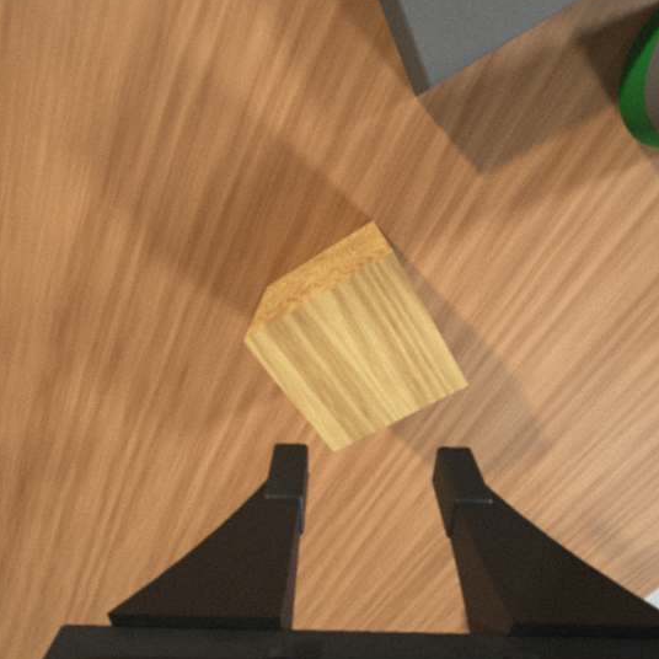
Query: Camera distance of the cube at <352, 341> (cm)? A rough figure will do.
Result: ~14cm
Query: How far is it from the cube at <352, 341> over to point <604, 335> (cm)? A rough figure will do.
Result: ~15cm
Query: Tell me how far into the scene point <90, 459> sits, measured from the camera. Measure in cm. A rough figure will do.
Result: ~24cm
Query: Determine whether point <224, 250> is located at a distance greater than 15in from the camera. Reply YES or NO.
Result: NO
